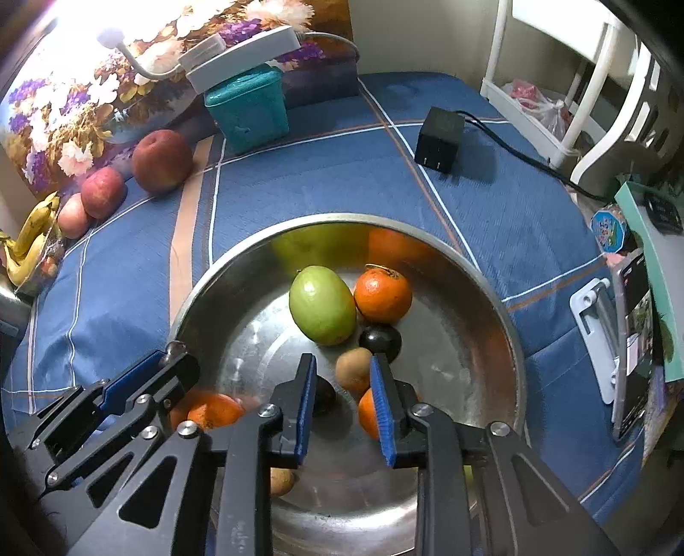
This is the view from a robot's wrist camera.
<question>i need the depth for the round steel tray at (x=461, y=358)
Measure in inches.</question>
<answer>It's 6.4 inches away.</answer>
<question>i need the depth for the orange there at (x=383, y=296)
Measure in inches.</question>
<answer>It's 6.0 inches away.</answer>
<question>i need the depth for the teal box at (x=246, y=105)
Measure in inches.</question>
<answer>It's 7.9 inches away.</answer>
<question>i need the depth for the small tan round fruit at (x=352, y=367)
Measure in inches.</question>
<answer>It's 5.9 inches away.</answer>
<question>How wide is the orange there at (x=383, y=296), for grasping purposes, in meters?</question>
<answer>Best guess: 0.035 meters.</answer>
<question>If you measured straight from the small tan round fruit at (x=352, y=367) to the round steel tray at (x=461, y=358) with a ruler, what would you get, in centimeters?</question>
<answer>About 7.7 centimeters.</answer>
